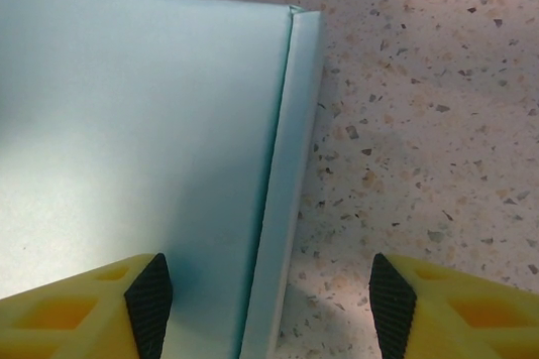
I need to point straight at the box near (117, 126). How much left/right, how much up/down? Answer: left 1.5 in, up 1.1 in
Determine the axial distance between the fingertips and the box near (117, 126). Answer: 0.9 in
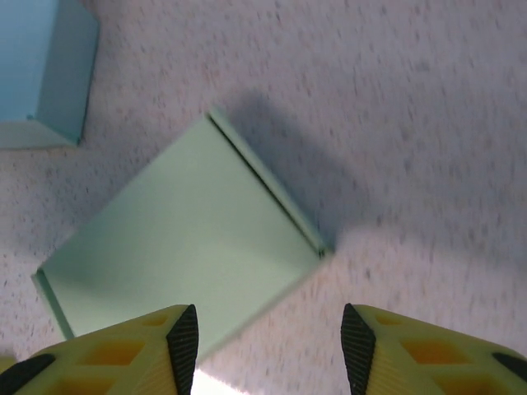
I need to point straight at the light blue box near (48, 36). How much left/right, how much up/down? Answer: left 6.0 in, up 3.0 in
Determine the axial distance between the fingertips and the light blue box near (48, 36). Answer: 7.1 in
